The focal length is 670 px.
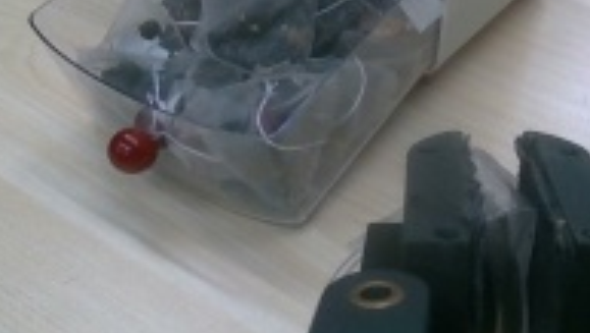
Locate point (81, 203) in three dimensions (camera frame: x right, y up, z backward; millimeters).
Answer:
(-83, -14, -290)

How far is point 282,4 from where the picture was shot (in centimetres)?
27.5

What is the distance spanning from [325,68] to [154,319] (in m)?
0.113

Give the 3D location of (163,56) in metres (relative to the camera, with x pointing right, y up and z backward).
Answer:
(-0.053, 0.046, -0.293)

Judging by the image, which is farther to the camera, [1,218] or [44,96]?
[44,96]

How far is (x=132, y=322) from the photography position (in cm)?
25.0

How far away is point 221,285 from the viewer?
0.258 m

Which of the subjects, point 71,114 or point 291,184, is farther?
point 71,114

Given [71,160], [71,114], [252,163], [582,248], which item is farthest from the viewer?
[71,114]

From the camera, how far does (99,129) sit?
321 millimetres

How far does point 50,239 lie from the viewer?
27.8 cm

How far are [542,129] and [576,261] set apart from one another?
254 millimetres

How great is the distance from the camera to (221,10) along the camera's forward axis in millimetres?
273

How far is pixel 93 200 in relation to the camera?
0.956 ft

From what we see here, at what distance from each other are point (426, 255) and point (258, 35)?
0.207 meters

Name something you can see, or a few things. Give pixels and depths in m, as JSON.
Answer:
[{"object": "red knob", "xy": [136, 151], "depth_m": 0.260}]

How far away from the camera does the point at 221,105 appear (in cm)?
24.3

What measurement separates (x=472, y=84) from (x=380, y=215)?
103mm
